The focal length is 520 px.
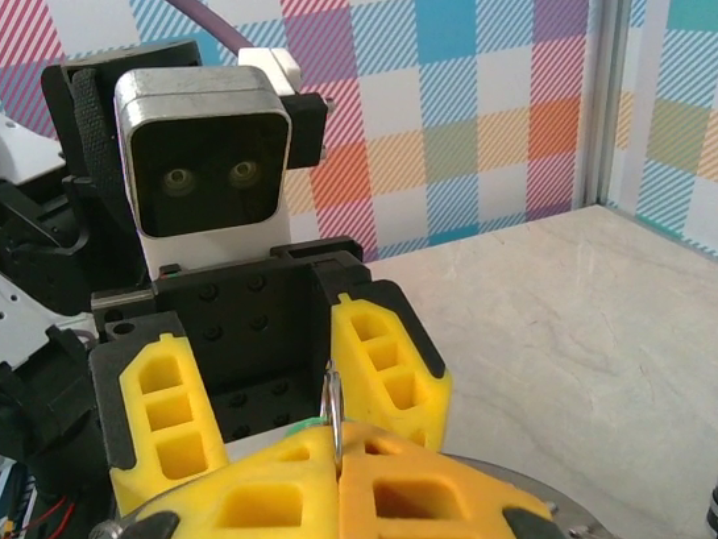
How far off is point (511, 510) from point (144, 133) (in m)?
0.110

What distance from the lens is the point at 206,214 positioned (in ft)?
0.502

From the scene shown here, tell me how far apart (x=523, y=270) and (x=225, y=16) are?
49.4 centimetres

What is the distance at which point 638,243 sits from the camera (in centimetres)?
72.2

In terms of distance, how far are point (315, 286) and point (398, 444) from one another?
0.095 metres

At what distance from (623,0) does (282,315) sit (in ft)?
2.561

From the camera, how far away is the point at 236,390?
7.06 inches

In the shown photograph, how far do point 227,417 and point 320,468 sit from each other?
116 millimetres

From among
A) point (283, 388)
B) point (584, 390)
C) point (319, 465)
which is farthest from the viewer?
point (584, 390)

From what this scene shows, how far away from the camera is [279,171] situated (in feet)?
0.489

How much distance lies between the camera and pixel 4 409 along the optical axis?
372 millimetres

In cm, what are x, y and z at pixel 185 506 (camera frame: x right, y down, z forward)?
(-2.2, 3.0, 6.5)

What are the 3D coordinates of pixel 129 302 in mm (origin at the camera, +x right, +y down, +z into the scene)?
(-72, 10, 158)

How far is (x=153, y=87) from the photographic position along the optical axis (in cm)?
12.5

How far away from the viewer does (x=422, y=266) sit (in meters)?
0.730

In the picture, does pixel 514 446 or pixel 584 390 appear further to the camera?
pixel 584 390

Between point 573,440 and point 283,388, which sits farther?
point 573,440

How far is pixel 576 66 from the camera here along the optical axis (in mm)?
783

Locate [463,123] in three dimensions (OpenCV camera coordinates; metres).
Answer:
(0.153, -0.216, 0.769)

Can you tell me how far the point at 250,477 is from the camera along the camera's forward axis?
0.238 ft

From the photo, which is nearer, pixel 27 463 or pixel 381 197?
pixel 27 463

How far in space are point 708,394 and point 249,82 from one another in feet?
1.679

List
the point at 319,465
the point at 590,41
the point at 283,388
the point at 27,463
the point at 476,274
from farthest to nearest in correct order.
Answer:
the point at 590,41, the point at 476,274, the point at 27,463, the point at 283,388, the point at 319,465
